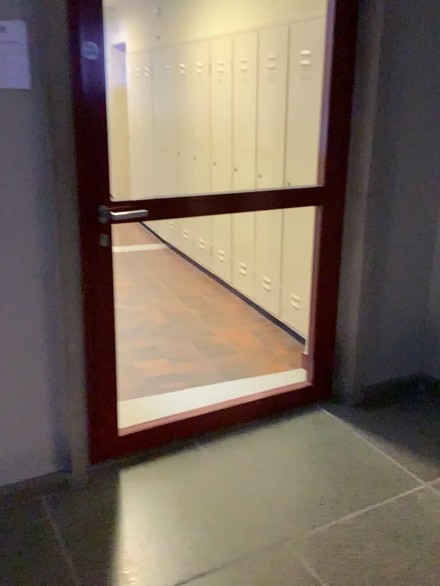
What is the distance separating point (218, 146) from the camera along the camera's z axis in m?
4.55

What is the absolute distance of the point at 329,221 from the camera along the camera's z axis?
281 cm

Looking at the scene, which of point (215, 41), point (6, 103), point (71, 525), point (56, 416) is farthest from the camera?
point (215, 41)

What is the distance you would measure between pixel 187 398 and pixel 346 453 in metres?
0.86

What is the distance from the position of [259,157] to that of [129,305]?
1411 mm

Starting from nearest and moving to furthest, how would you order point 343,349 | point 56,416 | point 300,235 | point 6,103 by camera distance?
1. point 6,103
2. point 56,416
3. point 343,349
4. point 300,235

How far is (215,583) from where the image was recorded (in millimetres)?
2000

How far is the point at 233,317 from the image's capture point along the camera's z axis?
4.27 meters

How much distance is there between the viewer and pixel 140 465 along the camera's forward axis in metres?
2.58

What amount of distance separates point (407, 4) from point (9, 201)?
1.90 metres

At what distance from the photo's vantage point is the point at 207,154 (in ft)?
15.8

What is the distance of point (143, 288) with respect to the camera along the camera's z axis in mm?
4865

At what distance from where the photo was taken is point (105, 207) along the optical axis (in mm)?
2321

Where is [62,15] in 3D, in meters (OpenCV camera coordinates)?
(-0.51, -0.89, 1.93)

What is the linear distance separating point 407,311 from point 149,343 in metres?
1.53

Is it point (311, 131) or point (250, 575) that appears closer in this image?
point (250, 575)

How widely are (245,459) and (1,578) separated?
3.39ft

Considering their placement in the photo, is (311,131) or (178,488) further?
(311,131)

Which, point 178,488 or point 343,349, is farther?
point 343,349

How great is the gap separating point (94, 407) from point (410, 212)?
1724 mm

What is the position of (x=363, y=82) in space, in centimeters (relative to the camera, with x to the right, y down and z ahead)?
(62, -91, 260)

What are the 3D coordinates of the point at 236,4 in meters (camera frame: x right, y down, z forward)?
(0.11, -1.93, 3.99)

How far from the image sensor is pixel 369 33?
2.54 meters
